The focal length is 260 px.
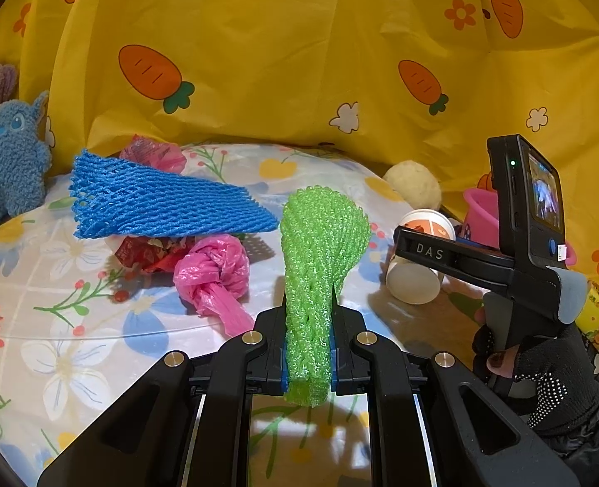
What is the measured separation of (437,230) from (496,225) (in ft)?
0.371

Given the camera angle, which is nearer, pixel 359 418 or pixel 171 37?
pixel 359 418

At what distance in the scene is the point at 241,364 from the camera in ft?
0.224

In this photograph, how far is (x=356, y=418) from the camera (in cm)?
13.6

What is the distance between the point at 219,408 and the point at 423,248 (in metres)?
0.149

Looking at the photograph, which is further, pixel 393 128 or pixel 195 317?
pixel 393 128

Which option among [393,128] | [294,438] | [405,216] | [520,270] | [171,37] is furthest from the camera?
[393,128]

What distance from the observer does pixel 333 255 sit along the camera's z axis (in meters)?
0.122

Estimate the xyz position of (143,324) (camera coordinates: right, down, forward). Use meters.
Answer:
(-0.120, 0.064, 0.162)

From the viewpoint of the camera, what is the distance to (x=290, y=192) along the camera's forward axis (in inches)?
14.03

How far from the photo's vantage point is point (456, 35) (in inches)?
13.48

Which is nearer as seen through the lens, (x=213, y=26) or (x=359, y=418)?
(x=359, y=418)

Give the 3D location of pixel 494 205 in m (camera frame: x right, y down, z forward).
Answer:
(0.383, -0.069, 0.388)

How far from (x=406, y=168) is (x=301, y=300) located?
46.0 cm

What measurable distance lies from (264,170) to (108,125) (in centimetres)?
27.6

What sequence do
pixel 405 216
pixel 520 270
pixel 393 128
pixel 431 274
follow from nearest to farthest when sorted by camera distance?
pixel 520 270 < pixel 431 274 < pixel 405 216 < pixel 393 128

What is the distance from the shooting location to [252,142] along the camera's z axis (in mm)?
428

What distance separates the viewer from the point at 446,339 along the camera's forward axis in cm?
19.4

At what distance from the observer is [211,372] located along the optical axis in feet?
0.208

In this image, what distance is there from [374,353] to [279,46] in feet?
1.278

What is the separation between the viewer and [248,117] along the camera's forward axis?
0.384m

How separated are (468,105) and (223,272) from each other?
680mm

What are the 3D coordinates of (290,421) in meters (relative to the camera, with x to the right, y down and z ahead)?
(-0.007, 0.111, 0.130)
